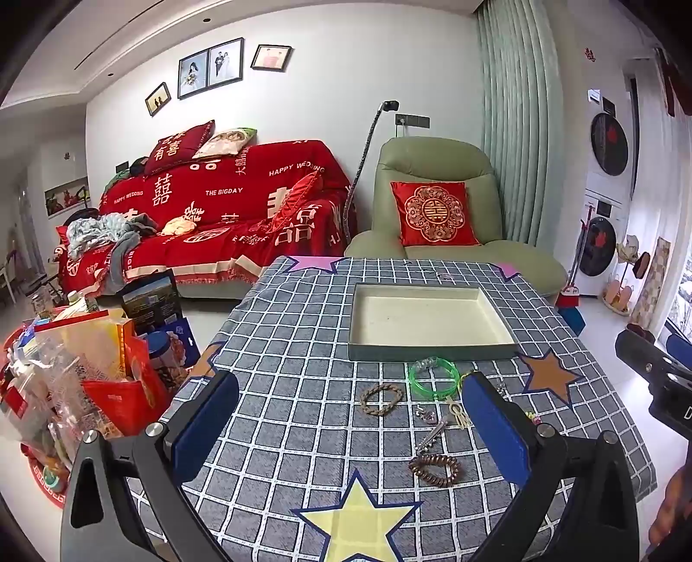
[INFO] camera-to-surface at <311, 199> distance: 4.2 feet
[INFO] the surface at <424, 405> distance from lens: 1.1 feet
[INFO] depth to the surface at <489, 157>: 4.9 feet
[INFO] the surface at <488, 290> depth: 2.0 feet
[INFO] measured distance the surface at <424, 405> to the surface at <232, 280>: 3.9 feet
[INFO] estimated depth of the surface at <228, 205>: 5.5 feet
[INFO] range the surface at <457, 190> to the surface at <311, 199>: 2.6 feet
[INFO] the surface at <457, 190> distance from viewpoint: 4.2 feet
